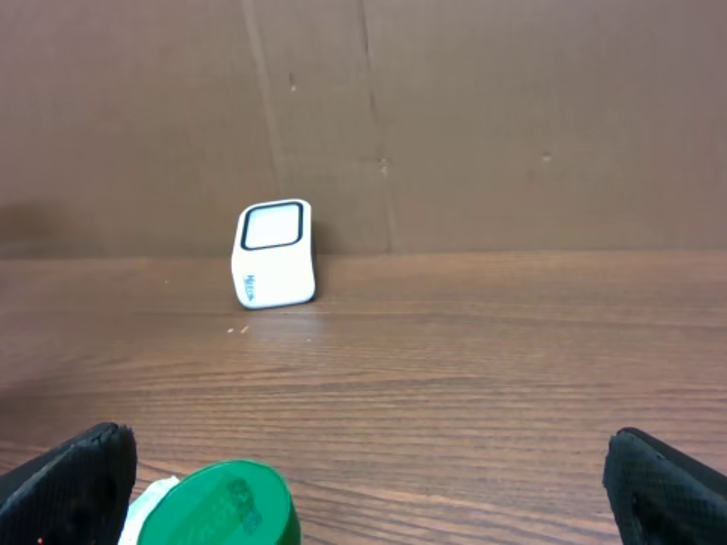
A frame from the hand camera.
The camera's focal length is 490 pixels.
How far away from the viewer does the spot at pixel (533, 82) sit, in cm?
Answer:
51.9 centimeters.
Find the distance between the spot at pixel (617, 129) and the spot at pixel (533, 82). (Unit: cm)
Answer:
10.2 centimeters or so.
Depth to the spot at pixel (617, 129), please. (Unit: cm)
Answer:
Its depth is about 51.6 centimeters.
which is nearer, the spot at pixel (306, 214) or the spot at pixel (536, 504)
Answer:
The spot at pixel (536, 504) is closest.
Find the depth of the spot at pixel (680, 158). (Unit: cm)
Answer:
51.1 centimeters from the camera.
